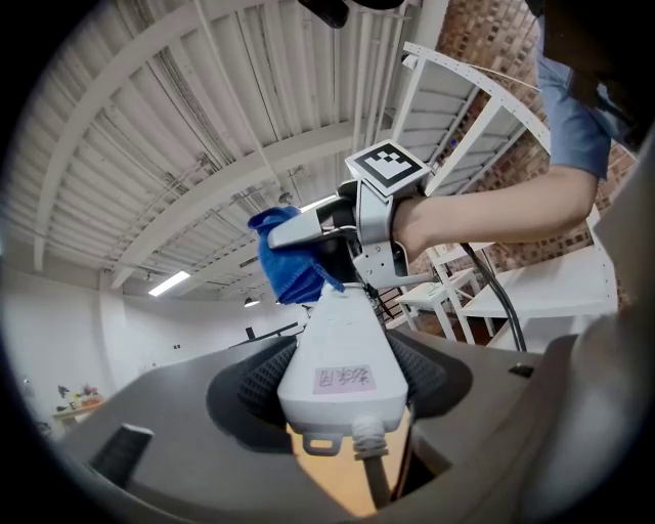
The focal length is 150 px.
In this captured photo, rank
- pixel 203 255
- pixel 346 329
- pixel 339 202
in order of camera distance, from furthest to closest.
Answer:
pixel 203 255 → pixel 339 202 → pixel 346 329

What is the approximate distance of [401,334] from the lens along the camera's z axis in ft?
0.271

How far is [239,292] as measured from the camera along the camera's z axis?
4.162 m

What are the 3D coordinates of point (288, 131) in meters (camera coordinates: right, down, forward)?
(-0.558, -1.450, 1.428)

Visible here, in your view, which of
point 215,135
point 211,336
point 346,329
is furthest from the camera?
point 211,336

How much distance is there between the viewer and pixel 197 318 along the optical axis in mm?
2914

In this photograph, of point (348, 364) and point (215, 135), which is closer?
point (348, 364)

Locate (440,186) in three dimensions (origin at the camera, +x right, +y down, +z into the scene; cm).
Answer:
(67.0, -46.5, 84.1)

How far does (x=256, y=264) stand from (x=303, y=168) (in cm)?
255.0

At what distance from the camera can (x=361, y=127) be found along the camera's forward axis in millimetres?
1553

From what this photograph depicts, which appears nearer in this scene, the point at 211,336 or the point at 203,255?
the point at 203,255

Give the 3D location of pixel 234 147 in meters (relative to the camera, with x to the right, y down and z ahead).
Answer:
(-1.119, -1.213, 1.297)

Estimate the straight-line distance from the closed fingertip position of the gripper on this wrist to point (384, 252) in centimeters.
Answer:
6.9

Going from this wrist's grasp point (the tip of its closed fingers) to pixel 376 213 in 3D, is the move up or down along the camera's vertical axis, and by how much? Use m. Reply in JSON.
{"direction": "up", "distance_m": 0.089}

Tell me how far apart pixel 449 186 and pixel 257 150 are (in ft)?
6.331

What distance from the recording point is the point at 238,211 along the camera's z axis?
2.152 metres

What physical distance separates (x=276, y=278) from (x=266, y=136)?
1.984 metres

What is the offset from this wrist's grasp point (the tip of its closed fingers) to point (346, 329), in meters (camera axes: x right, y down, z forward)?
(-0.002, -0.007, -0.014)

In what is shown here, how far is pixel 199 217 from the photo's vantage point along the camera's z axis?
5.911 feet

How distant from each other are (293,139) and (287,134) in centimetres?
13.2

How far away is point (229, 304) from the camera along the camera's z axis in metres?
4.178

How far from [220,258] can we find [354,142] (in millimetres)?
3330

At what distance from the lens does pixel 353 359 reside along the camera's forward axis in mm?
68

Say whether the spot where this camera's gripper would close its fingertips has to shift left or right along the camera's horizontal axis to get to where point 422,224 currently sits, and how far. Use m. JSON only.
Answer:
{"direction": "right", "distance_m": 0.069}

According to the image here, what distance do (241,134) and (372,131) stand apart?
59.01 inches

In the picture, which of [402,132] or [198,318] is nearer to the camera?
[402,132]

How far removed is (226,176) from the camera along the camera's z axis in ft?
4.517
